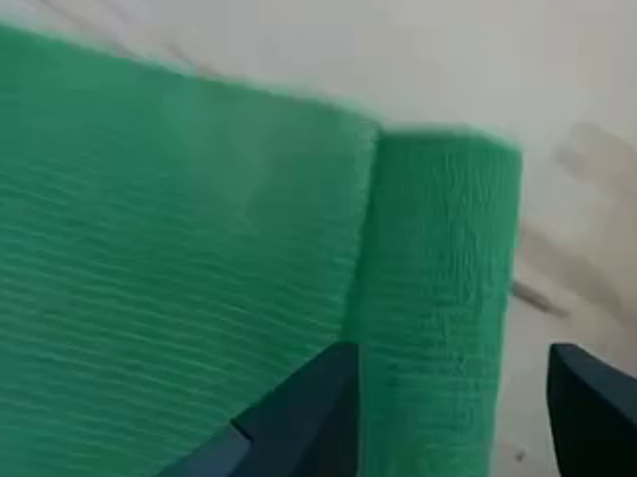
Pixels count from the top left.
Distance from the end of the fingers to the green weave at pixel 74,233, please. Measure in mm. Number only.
90

